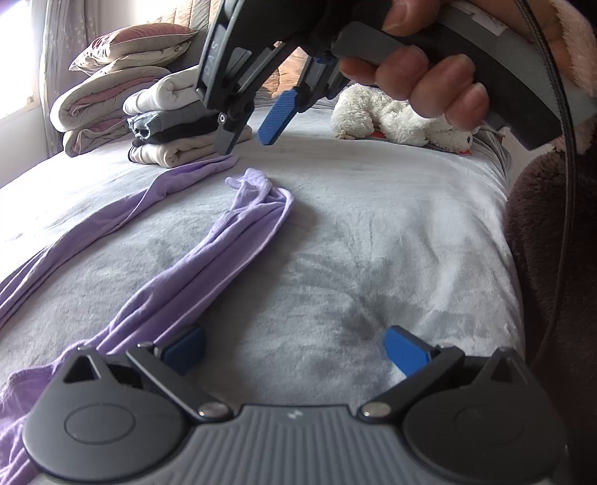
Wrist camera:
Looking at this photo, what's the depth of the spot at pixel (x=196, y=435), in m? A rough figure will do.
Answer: It's about 0.05 m away.
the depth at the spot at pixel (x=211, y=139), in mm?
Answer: Roughly 441 mm from the viewpoint.
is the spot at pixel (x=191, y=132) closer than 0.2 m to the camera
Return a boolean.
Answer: false
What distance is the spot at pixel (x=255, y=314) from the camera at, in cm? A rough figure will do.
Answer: Roughly 16 cm.
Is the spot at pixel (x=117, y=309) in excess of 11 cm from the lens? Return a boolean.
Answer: true
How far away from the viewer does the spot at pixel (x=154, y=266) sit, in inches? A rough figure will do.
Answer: The spot at pixel (x=154, y=266) sits about 8 in away.
